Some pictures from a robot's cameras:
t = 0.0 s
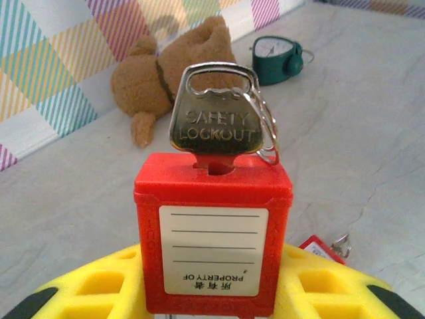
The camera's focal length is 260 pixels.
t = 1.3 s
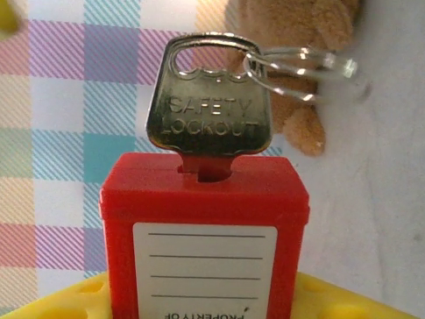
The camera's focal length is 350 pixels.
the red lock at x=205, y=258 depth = 7 centimeters
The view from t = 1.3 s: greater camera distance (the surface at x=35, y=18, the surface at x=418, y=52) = The surface at x=35, y=18
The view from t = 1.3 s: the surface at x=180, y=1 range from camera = 54 centimeters
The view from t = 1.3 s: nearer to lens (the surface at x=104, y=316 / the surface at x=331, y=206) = The surface at x=104, y=316
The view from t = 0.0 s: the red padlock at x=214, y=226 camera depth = 6 centimeters
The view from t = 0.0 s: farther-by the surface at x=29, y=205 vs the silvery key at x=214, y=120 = 35 centimeters
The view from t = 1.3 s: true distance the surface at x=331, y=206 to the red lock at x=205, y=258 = 36 centimeters
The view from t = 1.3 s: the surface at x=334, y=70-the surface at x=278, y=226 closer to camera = The surface at x=278, y=226
